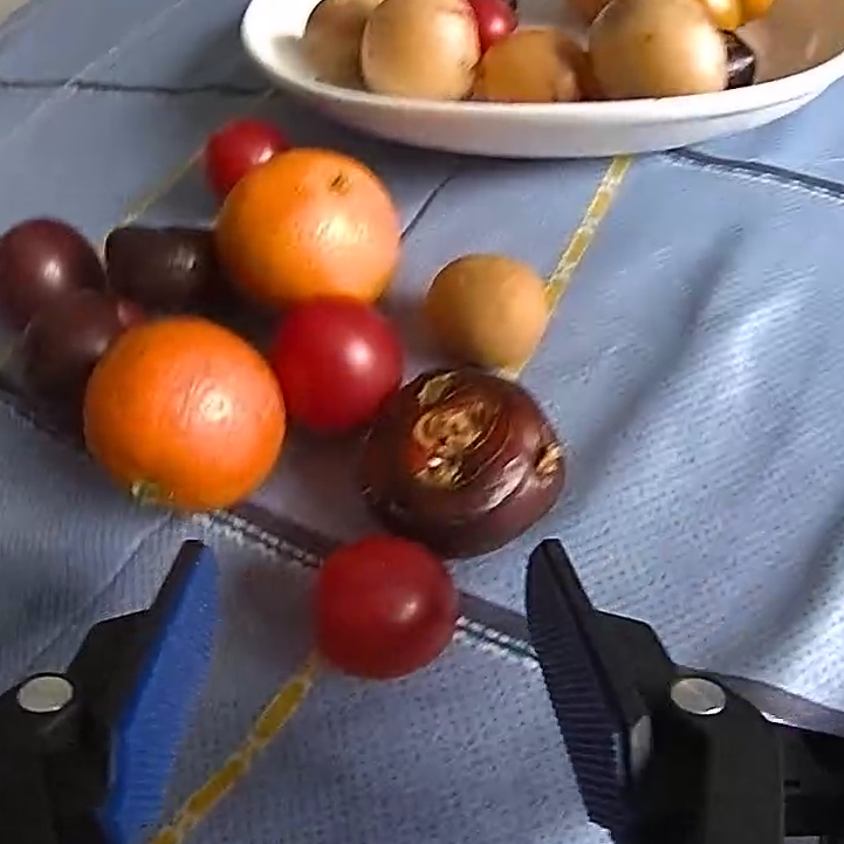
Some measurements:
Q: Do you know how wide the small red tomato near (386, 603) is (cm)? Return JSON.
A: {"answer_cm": 2.6}
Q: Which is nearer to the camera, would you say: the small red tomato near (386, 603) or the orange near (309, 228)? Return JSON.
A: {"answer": "small red tomato"}
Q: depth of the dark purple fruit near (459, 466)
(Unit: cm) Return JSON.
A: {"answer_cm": 14.2}
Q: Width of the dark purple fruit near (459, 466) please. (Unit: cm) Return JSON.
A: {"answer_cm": 4.0}
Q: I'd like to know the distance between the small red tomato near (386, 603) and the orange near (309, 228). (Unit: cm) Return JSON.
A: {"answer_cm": 9.1}
